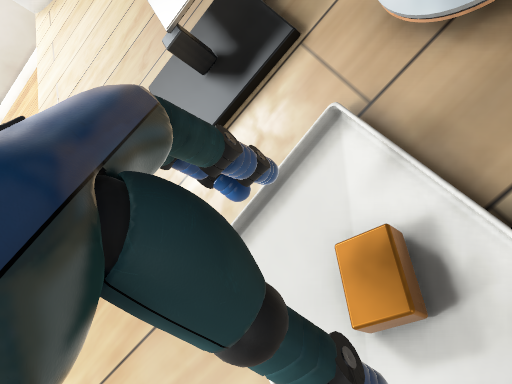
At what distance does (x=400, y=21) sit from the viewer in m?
0.272

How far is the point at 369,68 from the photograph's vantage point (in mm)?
276

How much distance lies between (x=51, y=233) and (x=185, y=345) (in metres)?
0.259

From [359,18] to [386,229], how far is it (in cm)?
17.1

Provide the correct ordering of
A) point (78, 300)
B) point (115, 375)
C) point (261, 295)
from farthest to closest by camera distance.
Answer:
point (115, 375), point (261, 295), point (78, 300)

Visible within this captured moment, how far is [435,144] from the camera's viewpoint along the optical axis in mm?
226

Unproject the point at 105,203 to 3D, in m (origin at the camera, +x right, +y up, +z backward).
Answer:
(-0.029, -0.002, -0.082)

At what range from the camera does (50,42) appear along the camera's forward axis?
0.917 metres

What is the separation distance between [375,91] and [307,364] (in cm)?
20.0

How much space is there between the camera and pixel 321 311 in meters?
0.234

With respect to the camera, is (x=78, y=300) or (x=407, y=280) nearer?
(x=78, y=300)

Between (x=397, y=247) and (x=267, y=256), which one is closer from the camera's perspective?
(x=397, y=247)

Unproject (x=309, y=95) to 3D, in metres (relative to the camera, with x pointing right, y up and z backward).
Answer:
(0.039, 0.070, -0.305)

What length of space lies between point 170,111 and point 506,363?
0.538ft

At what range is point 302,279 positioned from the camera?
0.250 metres

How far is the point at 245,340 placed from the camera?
3.92 inches

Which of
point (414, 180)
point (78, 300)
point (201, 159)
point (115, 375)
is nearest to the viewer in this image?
point (78, 300)

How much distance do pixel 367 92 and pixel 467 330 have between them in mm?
154

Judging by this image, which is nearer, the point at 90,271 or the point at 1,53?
the point at 90,271

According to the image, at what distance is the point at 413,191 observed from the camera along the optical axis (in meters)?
0.222

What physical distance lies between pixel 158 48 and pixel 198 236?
1.571 ft

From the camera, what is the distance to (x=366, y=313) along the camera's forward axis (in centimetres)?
19.5

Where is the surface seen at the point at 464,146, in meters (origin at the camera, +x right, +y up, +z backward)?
(0.107, 0.023, -0.215)
